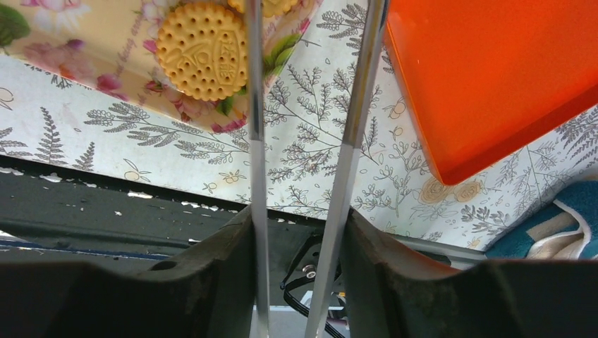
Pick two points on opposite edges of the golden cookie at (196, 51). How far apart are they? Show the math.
True span ≈ 4.4 cm
Endpoints: (156, 53), (247, 50)
Apparent span = √((247 − 156)² + (53 − 50)²) = 91 px
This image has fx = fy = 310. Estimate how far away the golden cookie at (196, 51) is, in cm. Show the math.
Depth = focal length × true span ÷ apparent span = 310 × 4.4 ÷ 91 = 15.0 cm
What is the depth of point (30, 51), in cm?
13.5
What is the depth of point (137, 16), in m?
0.145
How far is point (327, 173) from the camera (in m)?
0.241
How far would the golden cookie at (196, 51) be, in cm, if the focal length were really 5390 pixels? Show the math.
Depth = focal length × true span ÷ apparent span = 5390 × 4.4 ÷ 91 = 260.6 cm
